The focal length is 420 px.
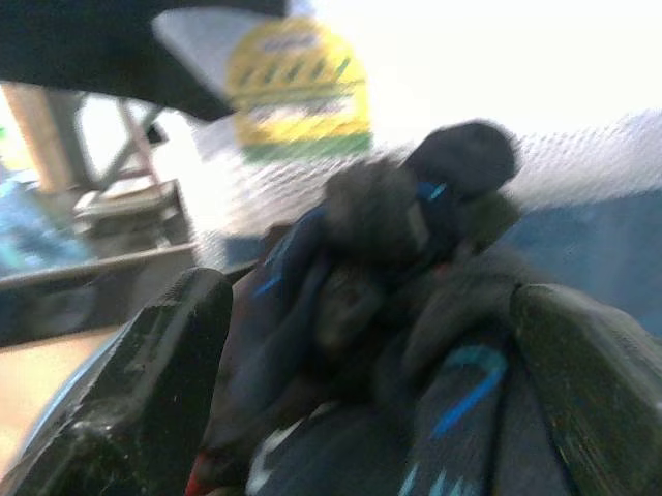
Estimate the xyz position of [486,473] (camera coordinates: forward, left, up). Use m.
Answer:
(0.089, -0.032, -0.047)

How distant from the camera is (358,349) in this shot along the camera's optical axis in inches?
6.66

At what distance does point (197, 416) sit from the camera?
7.9 cm

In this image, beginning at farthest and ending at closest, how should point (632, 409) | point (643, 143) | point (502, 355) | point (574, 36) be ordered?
point (643, 143)
point (574, 36)
point (502, 355)
point (632, 409)

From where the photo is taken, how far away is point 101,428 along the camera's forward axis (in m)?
0.055

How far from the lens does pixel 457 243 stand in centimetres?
18.1

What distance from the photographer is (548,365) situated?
0.282 feet

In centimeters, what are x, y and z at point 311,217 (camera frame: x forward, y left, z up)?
(18.2, 0.9, 1.3)

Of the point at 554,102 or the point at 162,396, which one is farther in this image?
the point at 554,102

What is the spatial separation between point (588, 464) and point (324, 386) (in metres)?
0.114

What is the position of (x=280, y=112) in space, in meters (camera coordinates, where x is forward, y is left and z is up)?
(0.242, 0.030, 0.077)

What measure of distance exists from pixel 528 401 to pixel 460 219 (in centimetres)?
9.8

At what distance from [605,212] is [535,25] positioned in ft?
0.546

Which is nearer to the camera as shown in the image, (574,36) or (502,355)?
(502,355)

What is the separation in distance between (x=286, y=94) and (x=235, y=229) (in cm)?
10.8

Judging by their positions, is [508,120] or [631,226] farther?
[631,226]

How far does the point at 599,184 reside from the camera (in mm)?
305

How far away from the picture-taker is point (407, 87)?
23.7 centimetres

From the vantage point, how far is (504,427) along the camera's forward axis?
93mm

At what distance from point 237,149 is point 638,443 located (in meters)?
0.237

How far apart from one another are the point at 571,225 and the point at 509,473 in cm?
28.3

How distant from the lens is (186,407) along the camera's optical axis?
0.239ft

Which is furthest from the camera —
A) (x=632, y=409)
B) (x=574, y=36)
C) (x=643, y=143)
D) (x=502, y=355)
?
(x=643, y=143)
